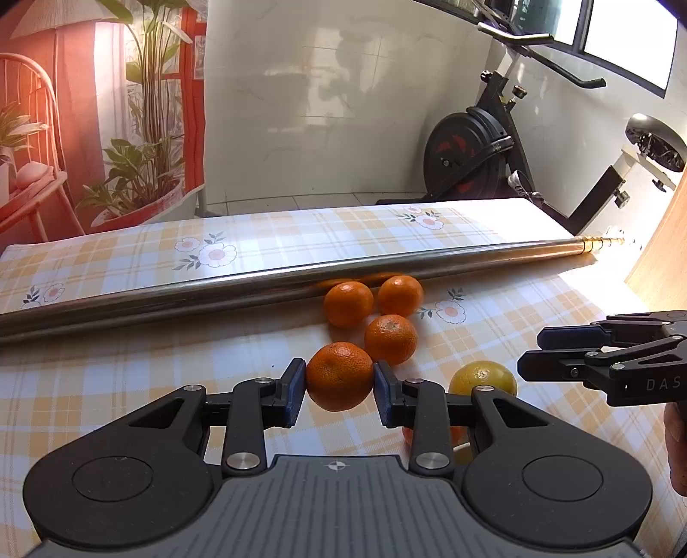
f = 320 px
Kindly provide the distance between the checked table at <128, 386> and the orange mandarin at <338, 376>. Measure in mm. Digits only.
156
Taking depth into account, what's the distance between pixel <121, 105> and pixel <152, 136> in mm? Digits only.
151
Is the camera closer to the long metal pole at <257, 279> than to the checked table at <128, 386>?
No.
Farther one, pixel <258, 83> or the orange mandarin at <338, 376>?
pixel <258, 83>
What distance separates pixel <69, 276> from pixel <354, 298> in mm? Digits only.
289
